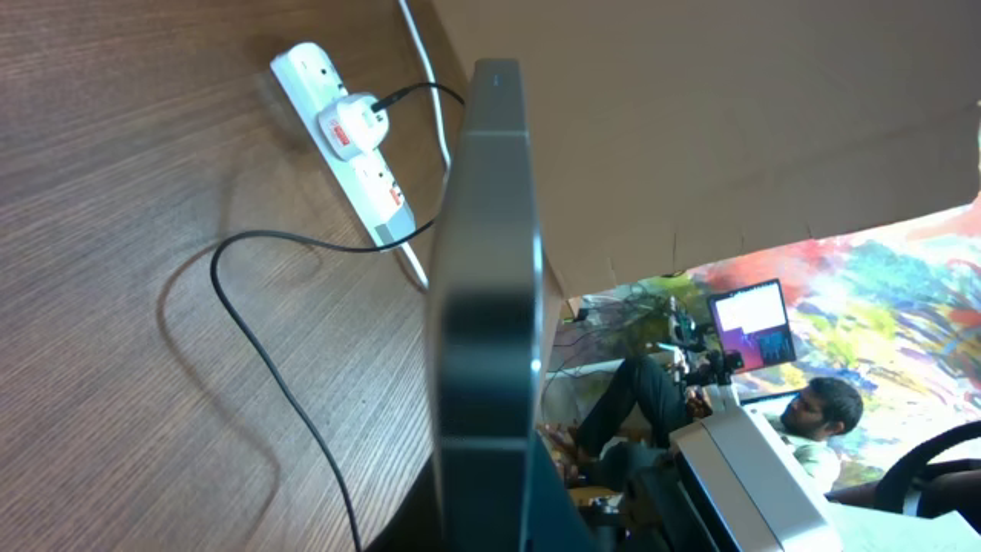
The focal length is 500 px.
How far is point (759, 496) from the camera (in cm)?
12.9
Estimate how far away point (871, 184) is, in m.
0.750
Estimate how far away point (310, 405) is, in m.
0.393
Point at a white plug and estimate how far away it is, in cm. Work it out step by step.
Pixel: (353, 124)
Edges: (328, 140), (379, 110)
Span in pixels = √((379 - 328)² + (140 - 110)²) = 59 px
True span ≈ 5.6 cm
Distance from the camera = focal length × true span / span in pixels = 500 × 5.6 / 59 = 47.5 cm
